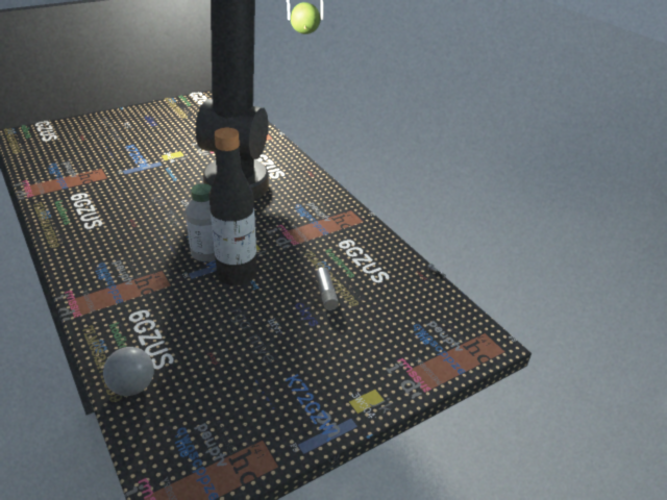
- From the viewpoint of this shot, is the battery at column 326, row 289 under 50 centimetres away? (Y/N)
- N
- Calculate the distance from the bottle at column 232, row 214 to the point at column 437, row 197.
- 212.0 centimetres
- What depth does the camera see the bottle at column 232, row 214 at?
- 79.7 centimetres
- Distance from the point at column 315, row 9 to the point at column 579, row 247?
- 176.3 centimetres
- Compute the norm of the vector from the ball at column 128, row 371 to the battery at column 326, row 289.
- 29.1 centimetres
- Measure the straight-line distance from the point at column 518, row 411 to the point at column 219, row 102.
- 139.0 centimetres
